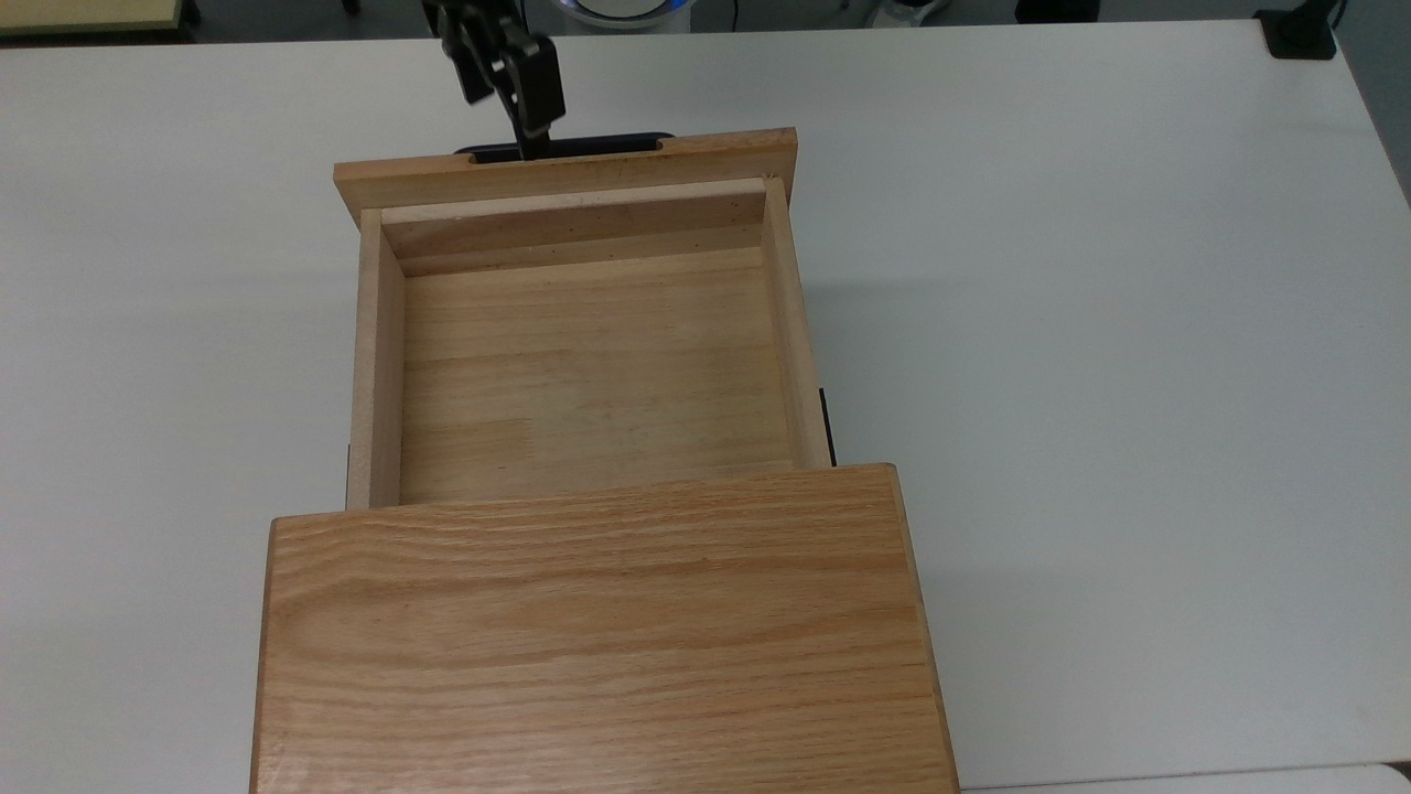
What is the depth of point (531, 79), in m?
0.590
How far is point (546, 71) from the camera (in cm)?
59.4
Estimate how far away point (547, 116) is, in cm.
62.1
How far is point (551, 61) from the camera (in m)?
0.590
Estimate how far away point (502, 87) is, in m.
0.618
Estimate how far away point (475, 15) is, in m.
0.592
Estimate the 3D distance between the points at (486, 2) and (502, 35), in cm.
2.2
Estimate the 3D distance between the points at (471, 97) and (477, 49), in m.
0.102
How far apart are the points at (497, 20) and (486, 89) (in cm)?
12.7
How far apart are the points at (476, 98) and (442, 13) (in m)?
0.093
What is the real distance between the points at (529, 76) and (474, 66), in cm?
12.0
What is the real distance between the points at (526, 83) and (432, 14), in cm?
12.4
